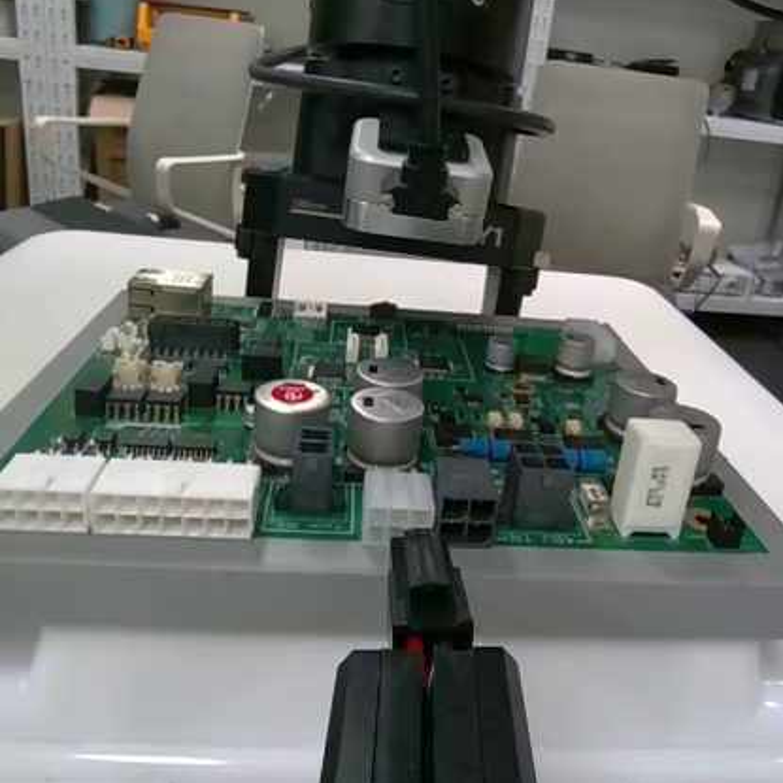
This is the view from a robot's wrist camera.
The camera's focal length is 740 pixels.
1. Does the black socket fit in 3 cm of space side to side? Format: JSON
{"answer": true}
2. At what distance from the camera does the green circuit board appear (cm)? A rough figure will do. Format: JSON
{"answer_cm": 21}
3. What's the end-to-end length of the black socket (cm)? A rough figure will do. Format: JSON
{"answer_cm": 2}
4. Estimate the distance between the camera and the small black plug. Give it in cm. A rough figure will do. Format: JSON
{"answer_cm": 12}
